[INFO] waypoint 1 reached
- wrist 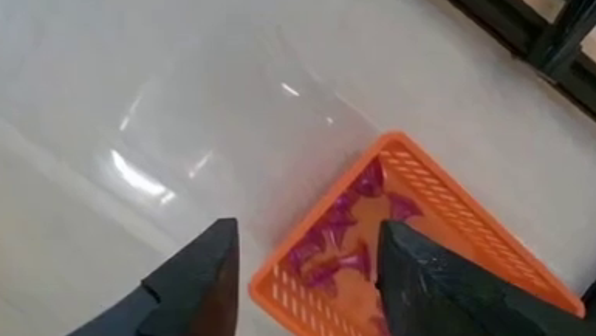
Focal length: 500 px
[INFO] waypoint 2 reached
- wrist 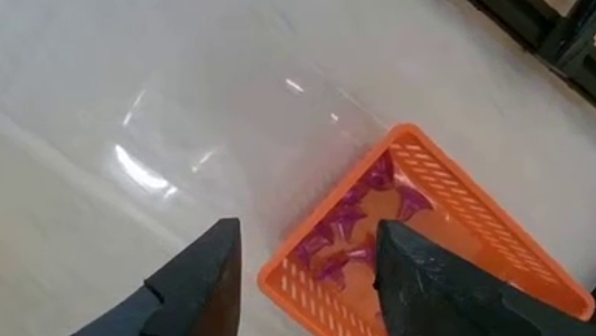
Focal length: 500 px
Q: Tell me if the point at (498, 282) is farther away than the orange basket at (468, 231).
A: no
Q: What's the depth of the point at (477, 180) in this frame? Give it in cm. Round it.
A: It's roughly 32 cm from the lens.
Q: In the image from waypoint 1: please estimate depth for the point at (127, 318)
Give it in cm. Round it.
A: 6 cm or so.
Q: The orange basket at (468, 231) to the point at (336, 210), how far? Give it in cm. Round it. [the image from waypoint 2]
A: Around 9 cm, point to point.
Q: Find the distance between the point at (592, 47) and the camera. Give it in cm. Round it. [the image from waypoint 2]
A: Somewhere near 29 cm.
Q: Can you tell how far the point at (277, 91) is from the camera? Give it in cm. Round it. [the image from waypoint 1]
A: The camera is 30 cm from the point at (277, 91).
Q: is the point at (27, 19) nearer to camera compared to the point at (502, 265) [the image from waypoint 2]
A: yes
